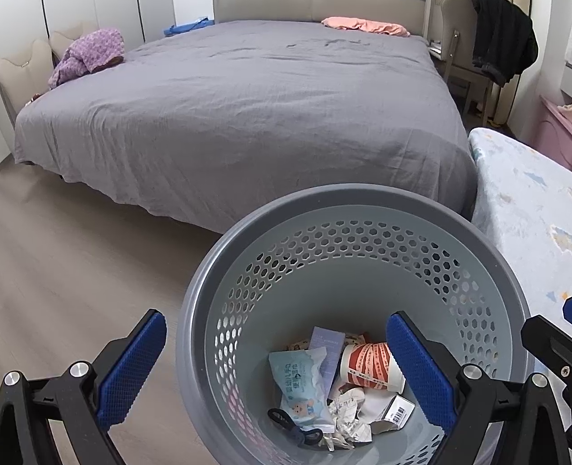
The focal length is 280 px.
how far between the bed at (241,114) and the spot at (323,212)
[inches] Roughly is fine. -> Around 9 in.
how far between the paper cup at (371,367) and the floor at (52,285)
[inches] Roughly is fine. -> Around 40 in.
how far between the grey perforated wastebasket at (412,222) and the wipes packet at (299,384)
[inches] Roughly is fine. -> Around 9 in.
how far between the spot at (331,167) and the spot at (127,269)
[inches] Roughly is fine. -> Around 29 in.
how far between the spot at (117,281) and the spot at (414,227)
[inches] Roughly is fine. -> Around 33 in.
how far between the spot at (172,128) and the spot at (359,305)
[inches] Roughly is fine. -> Around 16 in.
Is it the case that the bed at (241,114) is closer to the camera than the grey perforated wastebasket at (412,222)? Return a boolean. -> False
